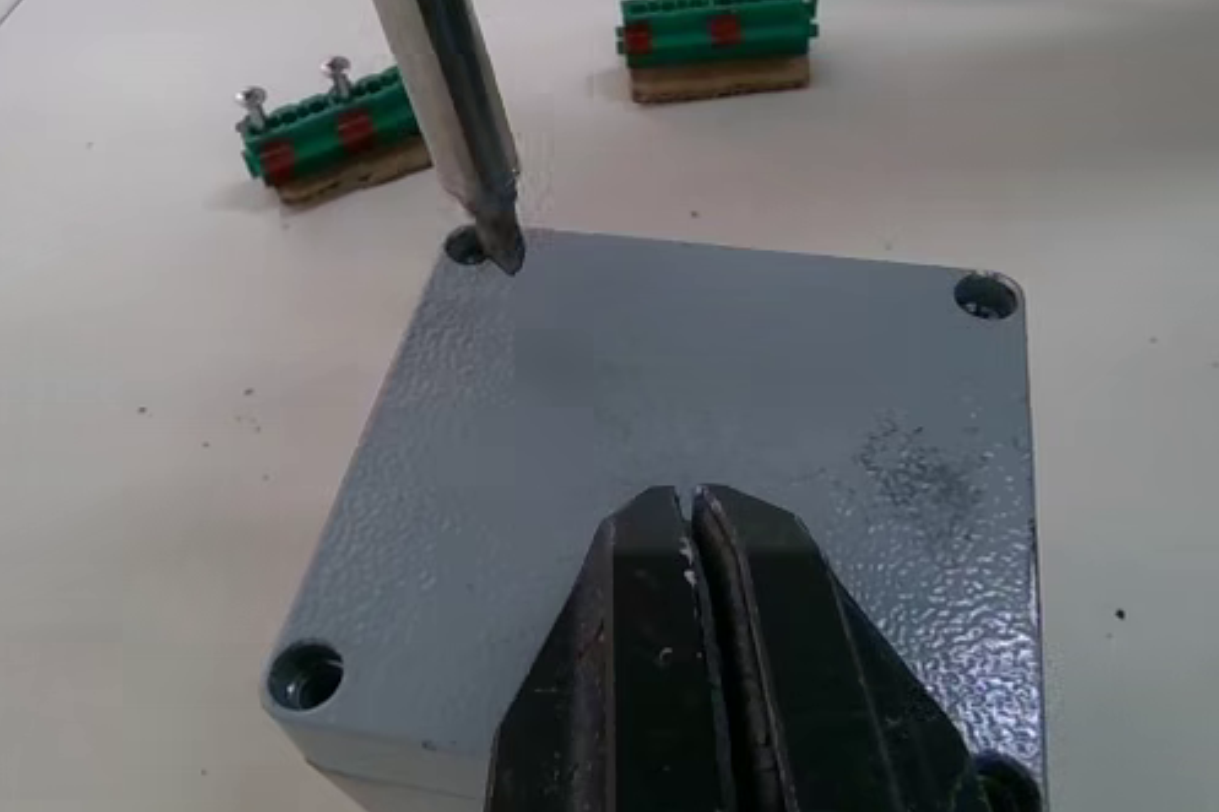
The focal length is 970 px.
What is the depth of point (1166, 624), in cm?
14.3
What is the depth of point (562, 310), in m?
0.121
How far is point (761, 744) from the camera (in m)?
0.062
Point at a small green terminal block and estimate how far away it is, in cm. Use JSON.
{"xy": [678, 42], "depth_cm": 22.2}
